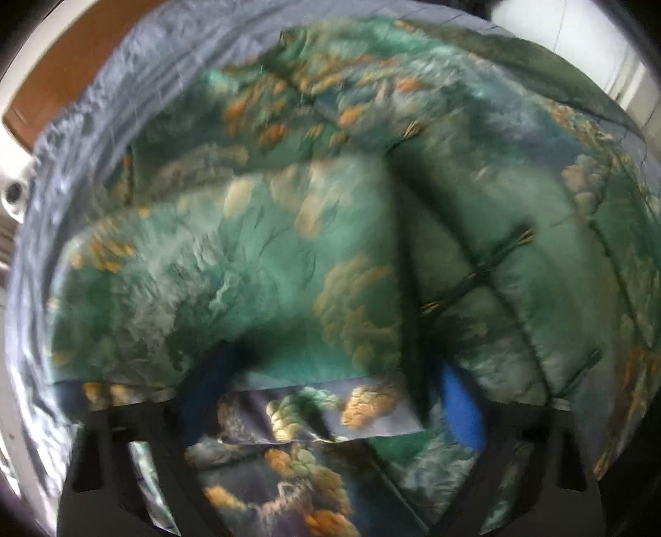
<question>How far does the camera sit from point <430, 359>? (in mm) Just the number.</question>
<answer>99</answer>
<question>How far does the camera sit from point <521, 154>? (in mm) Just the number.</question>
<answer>136</answer>
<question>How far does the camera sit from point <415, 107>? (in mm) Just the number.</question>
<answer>167</answer>
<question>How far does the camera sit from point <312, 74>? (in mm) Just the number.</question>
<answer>213</answer>
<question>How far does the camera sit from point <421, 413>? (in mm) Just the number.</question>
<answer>78</answer>
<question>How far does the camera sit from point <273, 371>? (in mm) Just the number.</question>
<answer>88</answer>
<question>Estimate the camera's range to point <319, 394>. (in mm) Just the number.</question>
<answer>81</answer>
